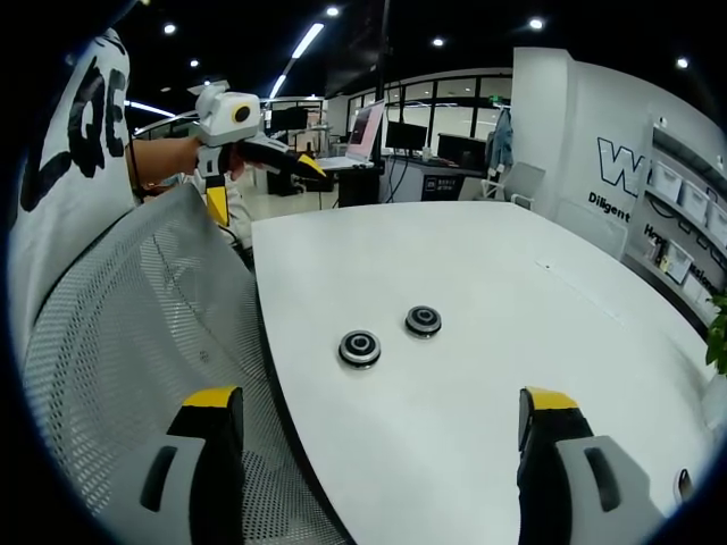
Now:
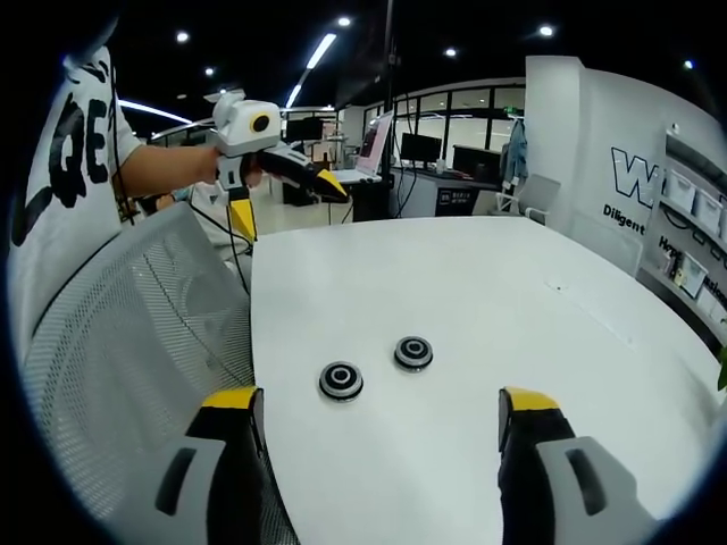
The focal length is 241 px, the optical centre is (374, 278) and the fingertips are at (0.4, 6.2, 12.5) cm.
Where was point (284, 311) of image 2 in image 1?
[292, 288]
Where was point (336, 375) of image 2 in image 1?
[356, 342]
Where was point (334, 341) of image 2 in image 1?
[346, 312]
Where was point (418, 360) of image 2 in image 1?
[428, 326]
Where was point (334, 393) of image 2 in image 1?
[355, 359]
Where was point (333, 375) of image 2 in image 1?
[353, 342]
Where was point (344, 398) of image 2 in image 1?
[364, 365]
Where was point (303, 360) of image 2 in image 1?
[319, 331]
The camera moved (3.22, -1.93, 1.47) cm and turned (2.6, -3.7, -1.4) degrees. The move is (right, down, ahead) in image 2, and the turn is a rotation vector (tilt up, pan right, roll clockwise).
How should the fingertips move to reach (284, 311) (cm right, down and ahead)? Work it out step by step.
Same point in image 1: (292, 288)
Lens distortion: too large to triangulate
Depth by eye ≈ 33.0 cm
Right of the camera ≈ -13.1 cm
Down from the camera ≈ 4.9 cm
Offset = (right, down, depth) - fingertips = (-13.1, 4.9, 33.0) - (0.4, 6.2, 12.5) = (-13.5, -1.3, 20.5) cm
Would closing now pinch that exact spot? no
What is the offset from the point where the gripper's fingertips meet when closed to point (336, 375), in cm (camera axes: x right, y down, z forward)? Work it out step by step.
Same point in image 1: (356, 342)
Lens distortion: small
Without the rotation = (356, 342) rotated by (-2.6, 3.7, 1.4) degrees = (370, 353)
Disparity in x = 370 - 336 = 34 px
Pixels from centre = 370 - 374 = -4 px
Depth = (focal length * move right - pixels from centre * move ahead) / disparity = (241 * 3.22 - (-4) * 1.47) / 34 = (776.02 - (-5.88)) / 34 = 781.9 / 34 = 23.0 cm
Right of the camera ≈ -3.9 cm
Down from the camera ≈ 9.9 cm
Offset = (right, down, depth) - fingertips = (-3.9, 9.9, 23.0) - (0.4, 6.2, 12.5) = (-4.3, 3.7, 10.5) cm
Would closing now pinch that exact spot? no
